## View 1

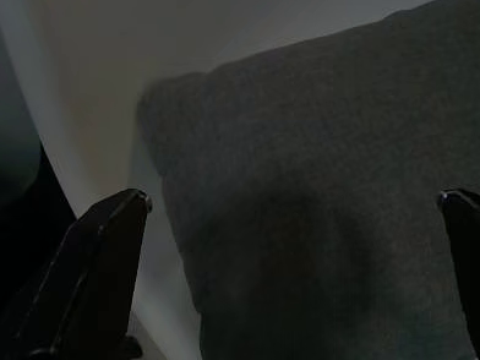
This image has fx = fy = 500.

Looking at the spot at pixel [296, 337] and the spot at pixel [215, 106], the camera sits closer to the spot at pixel [296, 337].
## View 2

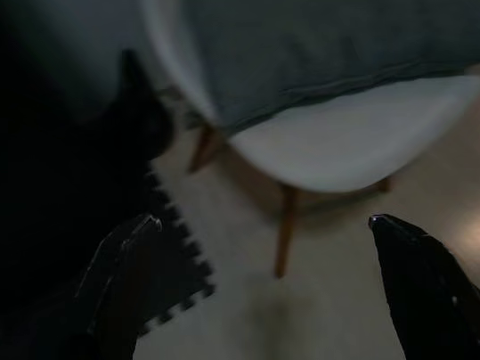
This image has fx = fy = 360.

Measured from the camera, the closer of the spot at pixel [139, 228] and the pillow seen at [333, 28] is the spot at pixel [139, 228].
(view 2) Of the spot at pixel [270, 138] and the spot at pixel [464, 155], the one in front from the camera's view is the spot at pixel [270, 138].
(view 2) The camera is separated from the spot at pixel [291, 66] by 43.0 cm.
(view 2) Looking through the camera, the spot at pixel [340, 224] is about 85.4 cm away.
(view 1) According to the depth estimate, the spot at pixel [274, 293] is 26.9 cm from the camera.
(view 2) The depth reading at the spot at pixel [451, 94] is 45.4 cm.
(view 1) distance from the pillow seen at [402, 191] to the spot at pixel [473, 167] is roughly 4.6 cm
